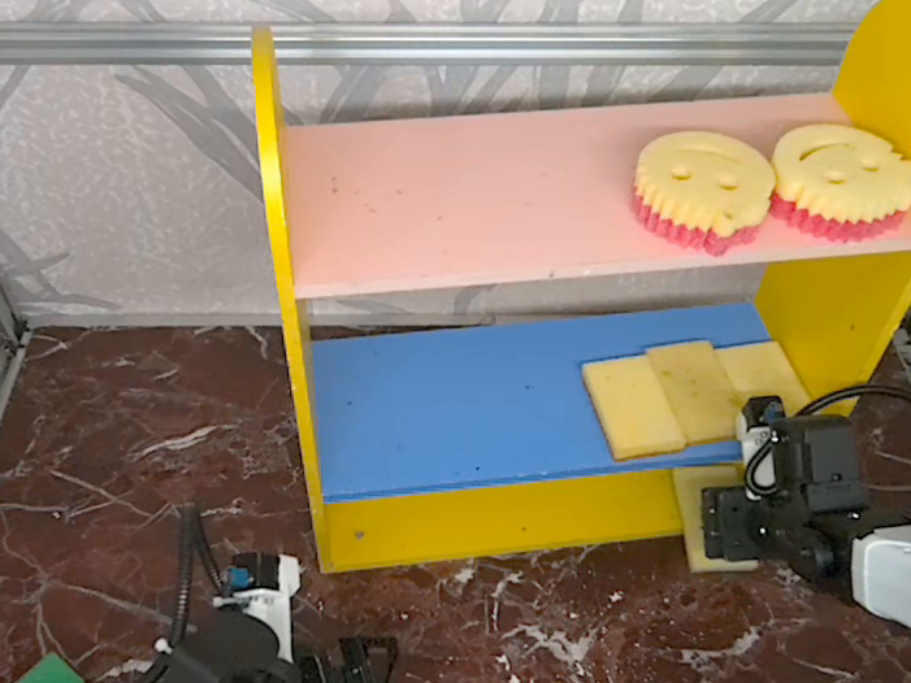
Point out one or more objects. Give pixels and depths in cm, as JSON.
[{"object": "yellow rectangular sponge", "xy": [762, 372], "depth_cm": 97.1}, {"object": "orange sponge", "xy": [629, 397], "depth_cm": 95.2}, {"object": "green sponge near shelf", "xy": [684, 482], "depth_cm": 103.0}, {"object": "yellow sponge", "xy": [699, 392], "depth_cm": 95.0}, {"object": "yellow pink blue shelf", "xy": [450, 296], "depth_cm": 126.7}]
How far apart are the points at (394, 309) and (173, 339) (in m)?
0.289
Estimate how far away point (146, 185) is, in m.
1.121
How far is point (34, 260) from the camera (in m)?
1.202
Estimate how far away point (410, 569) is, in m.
1.008
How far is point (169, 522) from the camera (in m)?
1.050
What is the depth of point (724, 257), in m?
0.715
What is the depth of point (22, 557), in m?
1.020
